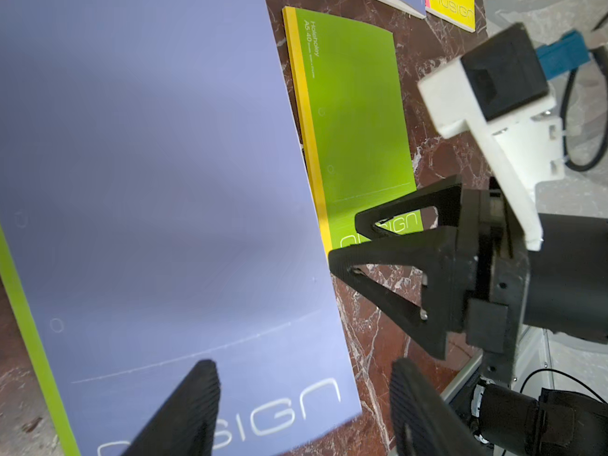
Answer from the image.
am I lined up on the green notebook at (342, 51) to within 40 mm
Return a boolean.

false

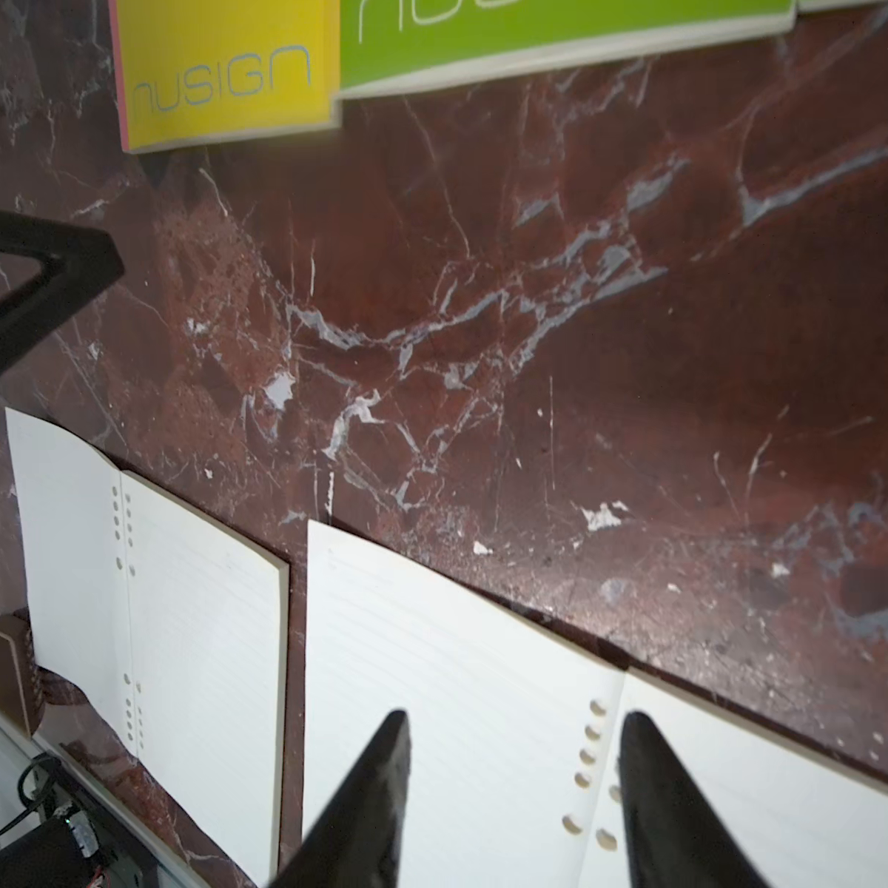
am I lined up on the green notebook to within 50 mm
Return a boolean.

false

